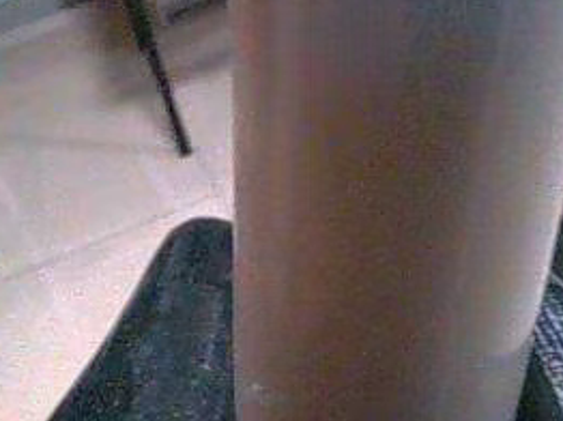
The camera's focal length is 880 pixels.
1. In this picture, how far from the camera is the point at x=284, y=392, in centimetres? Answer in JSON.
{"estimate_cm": 5.7}
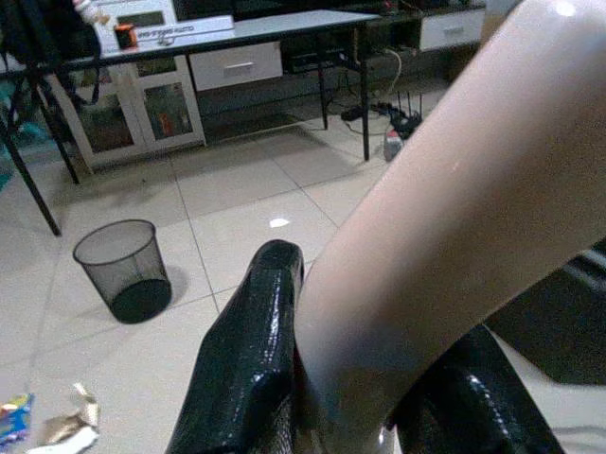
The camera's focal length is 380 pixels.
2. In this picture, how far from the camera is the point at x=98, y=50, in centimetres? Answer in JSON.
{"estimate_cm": 130.3}
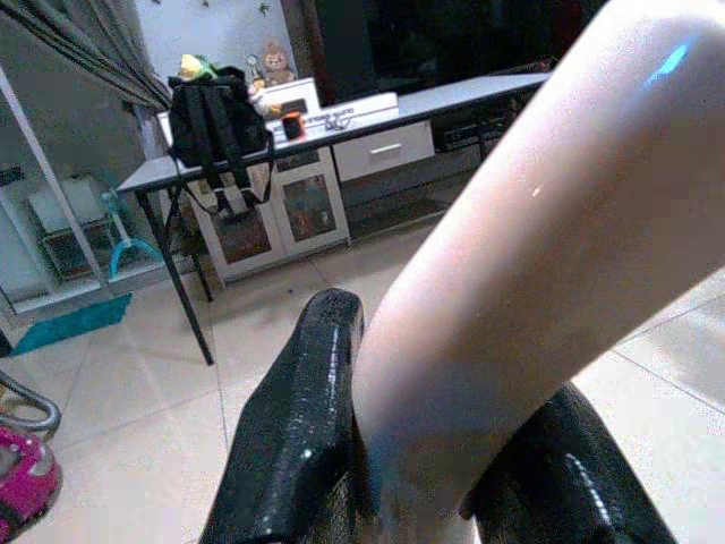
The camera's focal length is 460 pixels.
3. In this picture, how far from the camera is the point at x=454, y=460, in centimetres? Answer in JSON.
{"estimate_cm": 6.2}
